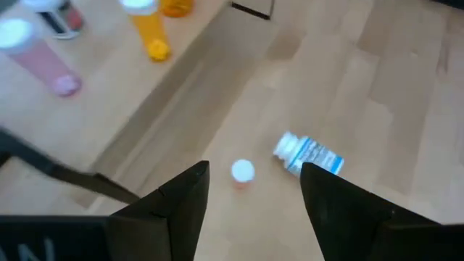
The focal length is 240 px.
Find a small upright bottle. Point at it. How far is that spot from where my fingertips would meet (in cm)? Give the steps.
Where the fingertips would meet: pixel (255, 173), depth ≈ 11.0 cm
Small upright bottle: pixel (243, 172), depth ≈ 27.1 cm
Forward = object depth - fingertip depth = 27.1 - 11.0 = 16.1 cm
Right of the fingertips ≈ 0.0 cm
Down from the fingertips ≈ 2.6 cm
Total distance = √(forward² + right² + down²) = √(16.1² + 0.0² + 2.6²) = 16.3 cm
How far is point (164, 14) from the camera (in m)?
0.250
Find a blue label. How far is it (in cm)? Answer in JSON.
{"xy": [311, 155], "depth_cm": 30.4}
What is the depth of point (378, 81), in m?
0.402
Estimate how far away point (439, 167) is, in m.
0.341
